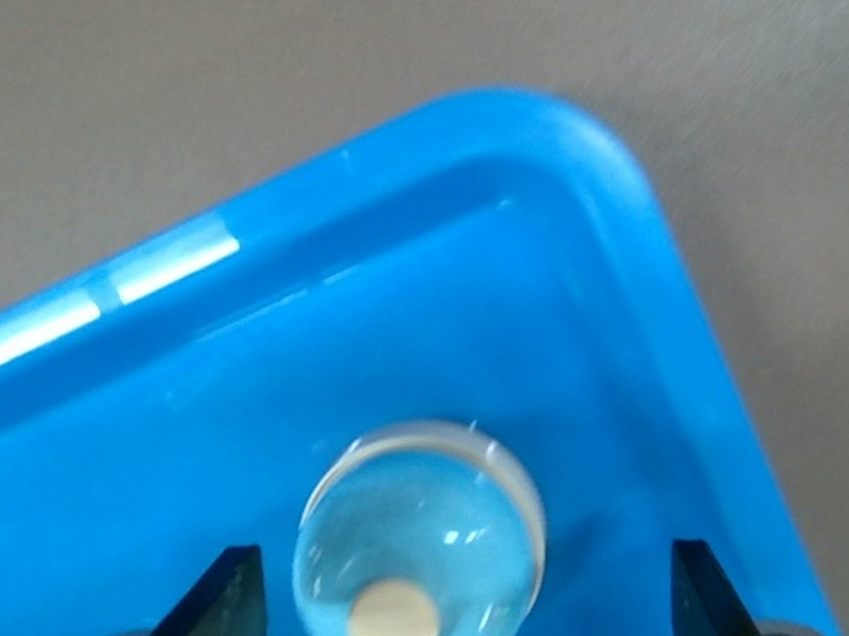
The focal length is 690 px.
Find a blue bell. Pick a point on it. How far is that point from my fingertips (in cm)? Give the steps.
Where the fingertips would meet: pixel (467, 554), depth: about 16.4 cm
Blue bell: pixel (419, 576), depth: about 15.8 cm
Ahead = object depth - fingertip depth = 15.8 - 16.4 = -0.6 cm
Right of the fingertips: about -1.1 cm
Down from the fingertips: about 0.3 cm
Straight-line distance = sqrt(ahead^2 + right^2 + down^2) = sqrt((-0.6)^2 + (-1.1)^2 + 0.3^2) = 1.3 cm
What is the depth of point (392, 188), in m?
0.147
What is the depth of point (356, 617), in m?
0.157
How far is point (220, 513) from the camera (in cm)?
19.4
